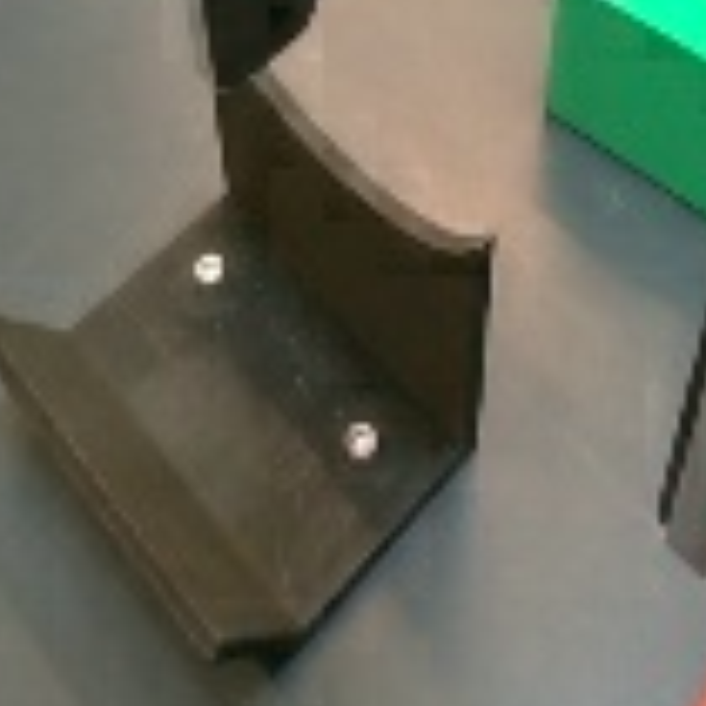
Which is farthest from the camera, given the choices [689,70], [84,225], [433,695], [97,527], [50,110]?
[50,110]

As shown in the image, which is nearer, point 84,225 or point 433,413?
point 433,413

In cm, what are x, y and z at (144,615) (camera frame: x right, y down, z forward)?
(-6.2, 6.0, 31.7)

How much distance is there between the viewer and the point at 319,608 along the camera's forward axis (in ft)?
1.013

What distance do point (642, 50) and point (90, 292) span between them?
0.205 meters

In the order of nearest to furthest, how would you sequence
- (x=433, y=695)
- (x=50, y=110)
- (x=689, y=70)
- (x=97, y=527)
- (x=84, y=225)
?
(x=433, y=695) → (x=97, y=527) → (x=689, y=70) → (x=84, y=225) → (x=50, y=110)

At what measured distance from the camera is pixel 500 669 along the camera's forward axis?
0.304 meters

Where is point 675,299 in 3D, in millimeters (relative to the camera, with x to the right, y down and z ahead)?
(115, -14, 369)

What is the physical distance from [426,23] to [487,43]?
26 mm

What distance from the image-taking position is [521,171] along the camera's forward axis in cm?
40.0

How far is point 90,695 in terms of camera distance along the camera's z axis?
0.305 m

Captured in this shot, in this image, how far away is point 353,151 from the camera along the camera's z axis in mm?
407

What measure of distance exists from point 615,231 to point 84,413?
0.194 meters

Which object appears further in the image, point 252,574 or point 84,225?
point 84,225

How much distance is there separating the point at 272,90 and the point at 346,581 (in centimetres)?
11.7

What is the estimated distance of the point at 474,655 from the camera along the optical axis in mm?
307

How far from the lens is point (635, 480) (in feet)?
1.094

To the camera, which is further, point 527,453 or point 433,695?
point 527,453

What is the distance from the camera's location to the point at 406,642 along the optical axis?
1.016 feet

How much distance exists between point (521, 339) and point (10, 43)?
23.1cm

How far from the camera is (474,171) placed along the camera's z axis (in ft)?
1.314

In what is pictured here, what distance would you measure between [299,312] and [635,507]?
12.2cm

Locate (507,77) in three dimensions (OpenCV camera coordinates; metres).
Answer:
(0.063, -0.083, 0.426)
